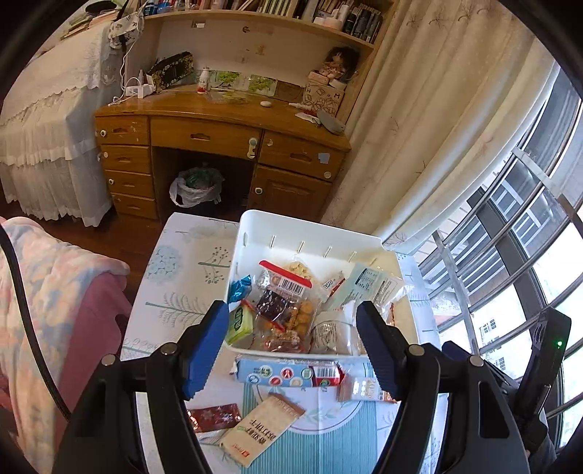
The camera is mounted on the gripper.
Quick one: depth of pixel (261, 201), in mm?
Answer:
Somewhere near 995 millimeters.
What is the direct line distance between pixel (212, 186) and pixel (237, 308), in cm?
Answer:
approx 101.9 centimeters
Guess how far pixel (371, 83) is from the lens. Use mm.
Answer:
About 673 millimeters.
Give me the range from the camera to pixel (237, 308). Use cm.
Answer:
31.8 centimeters.
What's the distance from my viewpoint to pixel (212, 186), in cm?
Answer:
117.1 centimeters, roughly.
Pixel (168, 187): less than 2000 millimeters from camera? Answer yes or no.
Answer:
Yes.
